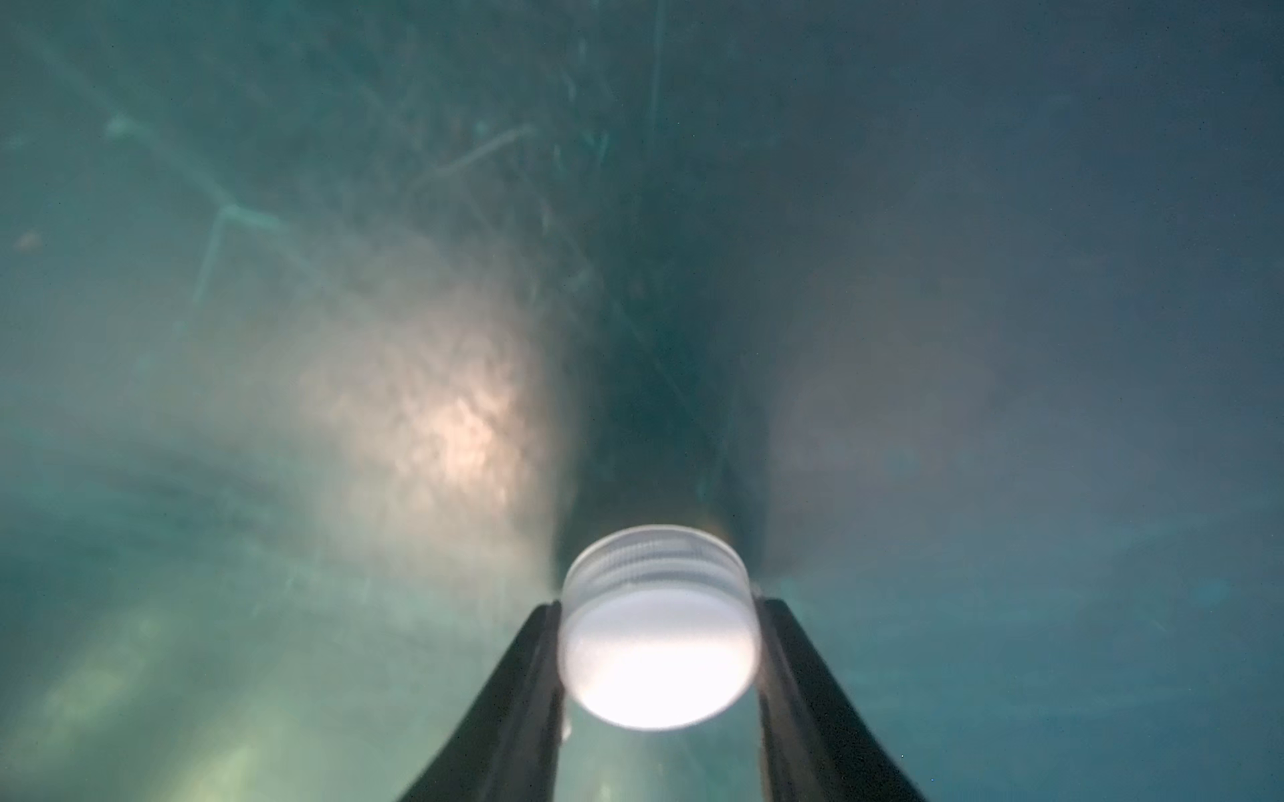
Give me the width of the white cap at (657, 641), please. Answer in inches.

Roughly 1.4 in.

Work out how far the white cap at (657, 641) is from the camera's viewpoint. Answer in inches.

Roughly 3.0 in.

